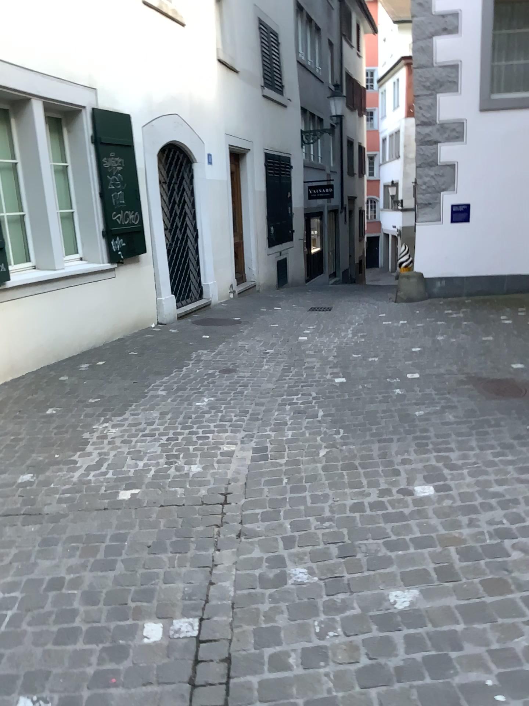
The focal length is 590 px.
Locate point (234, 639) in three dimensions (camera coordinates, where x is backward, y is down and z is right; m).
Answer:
(-1.96, 0.98, -0.10)

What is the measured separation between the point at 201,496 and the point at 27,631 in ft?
3.64

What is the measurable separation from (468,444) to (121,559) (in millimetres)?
1943

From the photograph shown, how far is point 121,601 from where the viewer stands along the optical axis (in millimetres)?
2191

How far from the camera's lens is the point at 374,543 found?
2416 mm

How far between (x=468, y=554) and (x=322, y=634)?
697mm

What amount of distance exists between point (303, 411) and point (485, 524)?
1.84m

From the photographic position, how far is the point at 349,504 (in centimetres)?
276

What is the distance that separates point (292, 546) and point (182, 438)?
4.85 ft

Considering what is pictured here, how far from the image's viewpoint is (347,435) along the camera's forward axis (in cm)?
360

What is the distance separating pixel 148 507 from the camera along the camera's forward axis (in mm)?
2891

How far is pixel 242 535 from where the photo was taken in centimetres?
261

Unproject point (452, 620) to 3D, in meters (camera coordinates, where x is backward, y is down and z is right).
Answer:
(-1.91, 0.89, 0.61)

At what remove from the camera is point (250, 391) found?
4.69m

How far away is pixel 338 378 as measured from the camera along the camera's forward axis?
15.9 feet

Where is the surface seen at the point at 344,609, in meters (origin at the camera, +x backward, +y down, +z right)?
(-2.03, 0.91, 0.28)

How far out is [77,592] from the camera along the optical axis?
224cm

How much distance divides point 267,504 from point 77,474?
1149mm
